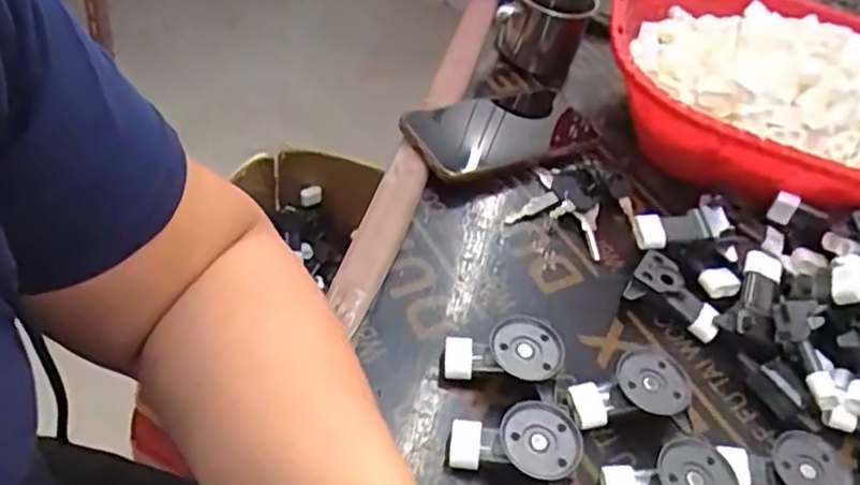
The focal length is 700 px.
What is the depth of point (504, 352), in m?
0.407
